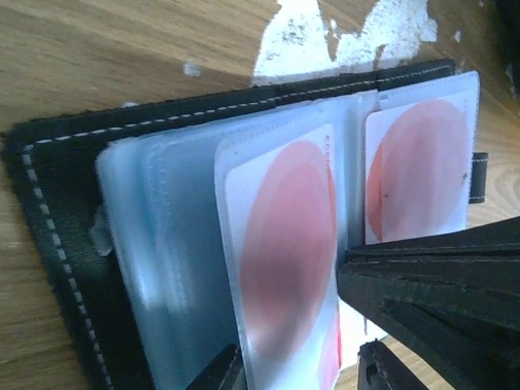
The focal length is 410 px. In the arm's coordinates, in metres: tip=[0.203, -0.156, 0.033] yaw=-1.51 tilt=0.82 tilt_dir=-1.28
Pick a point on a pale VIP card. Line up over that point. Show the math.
Pale VIP card: at (279, 195)
Where the gripper would land: (286, 356)
Error right in the picture ≈ 0.002 m
Error up in the picture ≈ 0.039 m
Picture right, in the arm's axes = (cos(yaw), sin(yaw)) = (cos(-1.51), sin(-1.51)) = (0.061, -0.998)
Picture up, in the arm's axes = (-sin(yaw), cos(yaw)) = (0.998, 0.061)
Move = error right × picture right + error up × picture up = 0.002 × (0.061, -0.998) + 0.039 × (0.998, 0.061) = (0.039, 0.000) m
New position = tip + move = (0.203, -0.156) + (0.039, 0.000) = (0.242, -0.156) m
Length of the move = √(0.039² + 0.000²) = 0.039 m
Lined up before the move (within 0.02 m)? 0.039 ≥ 0.02, so no
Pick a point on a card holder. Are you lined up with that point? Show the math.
Card holder: at (50, 153)
Where the gripper would land: (286, 356)
Error right in the picture ≈ -0.039 m
Error up in the picture ≈ 0.051 m
Picture right, in the arm's axes = (cos(yaw), sin(yaw)) = (cos(-1.51), sin(-1.51)) = (0.061, -0.998)
Picture up, in the arm's axes = (-sin(yaw), cos(yaw)) = (0.998, 0.061)
Move = error right × picture right + error up × picture up = -0.039 × (0.061, -0.998) + 0.051 × (0.998, 0.061) = (0.049, 0.042) m
New position = tip + move = (0.203, -0.156) + (0.049, 0.042) = (0.252, -0.114) m
Length of the move = √(0.049² + 0.042²) = 0.065 m
Lined up (within 0.02 m)? 0.065 ≥ 0.02, so no
